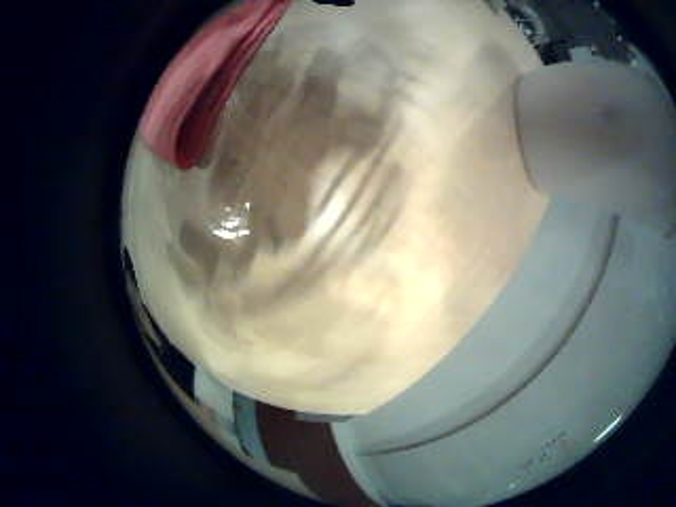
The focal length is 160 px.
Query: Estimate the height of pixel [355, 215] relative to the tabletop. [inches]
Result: It's 0.0 inches up.
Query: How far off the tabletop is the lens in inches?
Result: It's 3.7 inches up.
